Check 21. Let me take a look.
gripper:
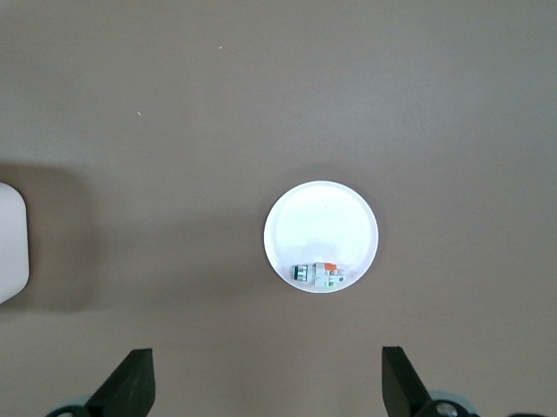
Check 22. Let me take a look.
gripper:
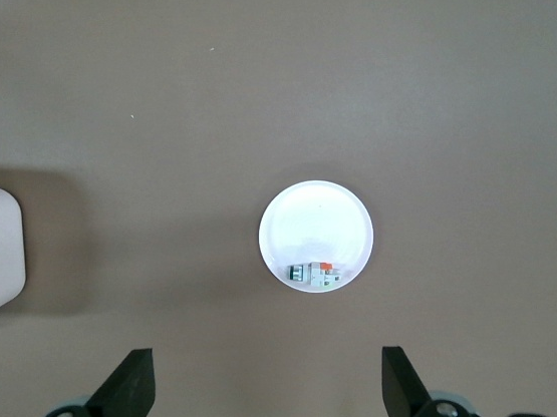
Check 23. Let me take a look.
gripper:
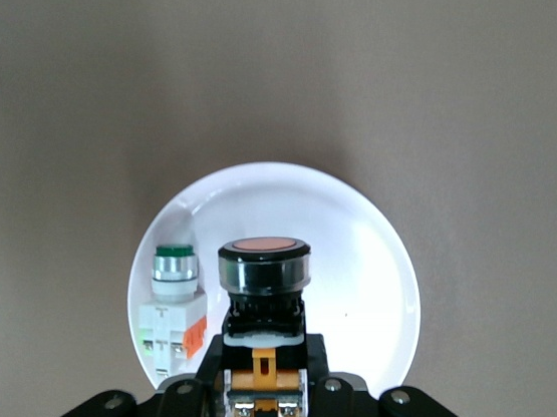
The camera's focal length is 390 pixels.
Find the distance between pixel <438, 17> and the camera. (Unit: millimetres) 236 millimeters, roughly.
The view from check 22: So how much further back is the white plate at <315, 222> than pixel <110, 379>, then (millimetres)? The white plate at <315, 222> is 510 millimeters farther back.
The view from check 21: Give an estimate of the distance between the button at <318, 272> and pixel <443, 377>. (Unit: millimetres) The distance is about 298 millimeters.
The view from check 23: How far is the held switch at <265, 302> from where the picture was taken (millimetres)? About 135 millimeters.
